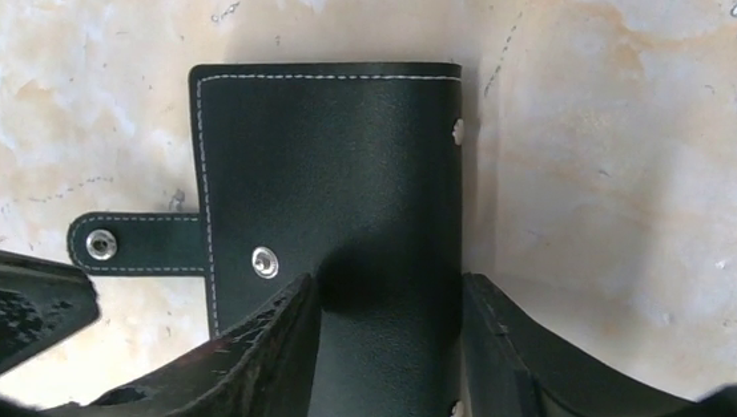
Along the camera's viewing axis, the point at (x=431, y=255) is 5.7 in out.
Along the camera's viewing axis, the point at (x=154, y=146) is 7.8 in out.
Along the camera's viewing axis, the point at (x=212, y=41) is 7.1 in out.
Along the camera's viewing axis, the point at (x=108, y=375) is 8.9 in out.
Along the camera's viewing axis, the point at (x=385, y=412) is 6.1 in out.
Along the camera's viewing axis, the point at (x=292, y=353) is 3.8 in out.
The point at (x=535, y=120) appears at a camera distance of 5.4 in.
